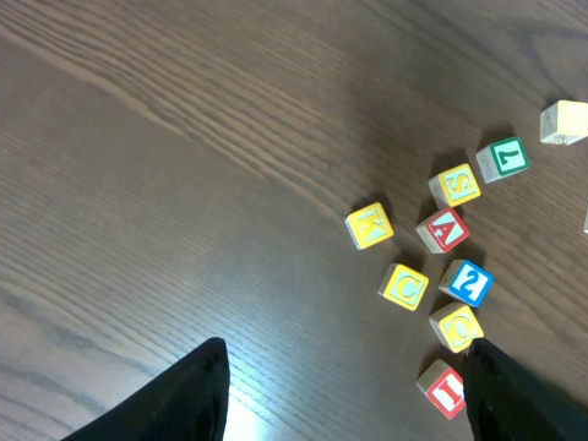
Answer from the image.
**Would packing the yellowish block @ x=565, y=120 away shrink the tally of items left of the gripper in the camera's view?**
no

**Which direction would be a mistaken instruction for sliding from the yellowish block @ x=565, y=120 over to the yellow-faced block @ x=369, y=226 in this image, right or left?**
right

